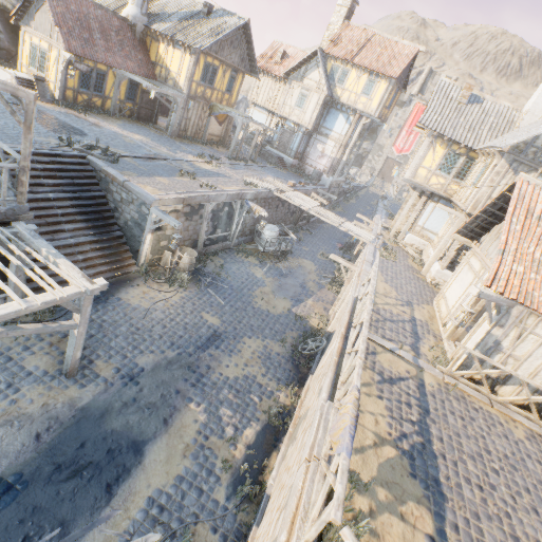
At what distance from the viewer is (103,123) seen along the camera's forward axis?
19.8m

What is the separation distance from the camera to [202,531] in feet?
24.5

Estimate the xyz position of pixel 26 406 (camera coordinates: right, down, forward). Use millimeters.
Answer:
(-5806, 3196, 8222)

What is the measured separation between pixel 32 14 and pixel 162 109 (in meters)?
10.9

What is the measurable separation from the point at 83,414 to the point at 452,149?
71.0ft

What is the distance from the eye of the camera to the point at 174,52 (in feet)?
73.0

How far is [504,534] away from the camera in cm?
634

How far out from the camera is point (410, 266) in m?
19.1

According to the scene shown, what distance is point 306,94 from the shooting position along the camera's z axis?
29.0 metres

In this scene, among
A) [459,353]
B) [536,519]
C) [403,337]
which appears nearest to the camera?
[536,519]

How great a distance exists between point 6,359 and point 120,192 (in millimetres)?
7430

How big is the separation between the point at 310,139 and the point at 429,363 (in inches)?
997

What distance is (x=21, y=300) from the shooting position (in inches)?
267

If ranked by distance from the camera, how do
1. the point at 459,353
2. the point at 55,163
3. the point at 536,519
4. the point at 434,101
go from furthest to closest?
the point at 434,101 → the point at 55,163 → the point at 459,353 → the point at 536,519

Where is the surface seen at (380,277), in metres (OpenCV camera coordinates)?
(5.10, 0.26, 15.67)

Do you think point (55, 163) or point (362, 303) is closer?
point (362, 303)

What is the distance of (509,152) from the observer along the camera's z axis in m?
15.0

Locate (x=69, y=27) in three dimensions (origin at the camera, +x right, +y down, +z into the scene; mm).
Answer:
(-11133, -13445, 18245)

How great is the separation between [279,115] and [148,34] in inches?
459

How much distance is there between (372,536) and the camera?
5.36m

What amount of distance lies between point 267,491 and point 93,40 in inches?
959

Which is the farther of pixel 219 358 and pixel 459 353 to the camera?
pixel 219 358

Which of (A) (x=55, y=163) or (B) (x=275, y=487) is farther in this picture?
(A) (x=55, y=163)
